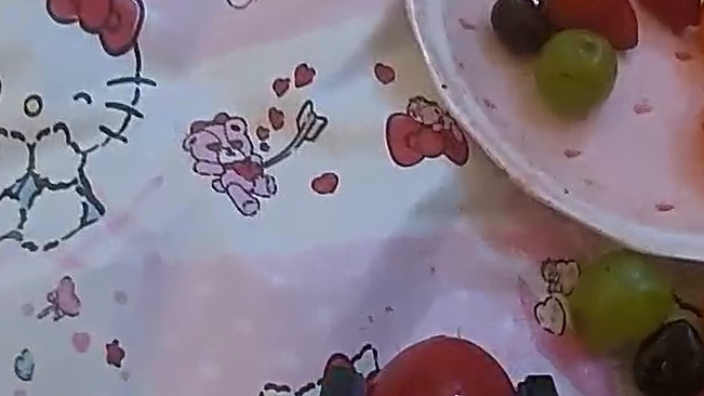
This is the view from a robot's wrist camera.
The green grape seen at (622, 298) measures 3.1 cm across.
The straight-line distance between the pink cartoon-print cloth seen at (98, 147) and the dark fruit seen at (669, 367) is 19.9 cm.
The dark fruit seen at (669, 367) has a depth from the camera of 19.2 cm.
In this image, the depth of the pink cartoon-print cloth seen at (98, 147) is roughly 20.5 cm.
